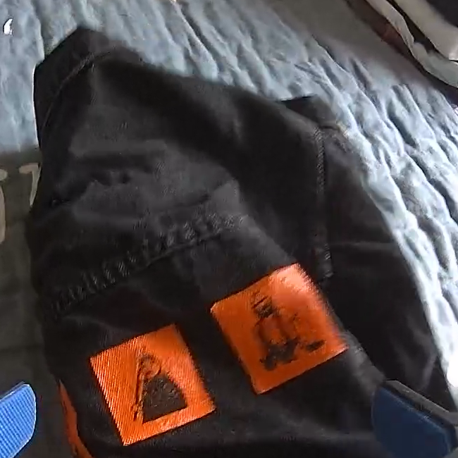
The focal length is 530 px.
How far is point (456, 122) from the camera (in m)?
0.574
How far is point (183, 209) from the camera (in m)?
0.285
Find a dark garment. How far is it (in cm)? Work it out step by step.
Location: (180, 191)
Endpoints: (41, 318), (389, 231)
Span in the image = sqrt((389 - 41)^2 + (318 - 231)^2) = 359 px
True span ≈ 21.0 cm
Distance from the camera = focal length * true span / span in the image = 530 * 21.0 / 359 = 31.0 cm
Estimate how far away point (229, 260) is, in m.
0.264
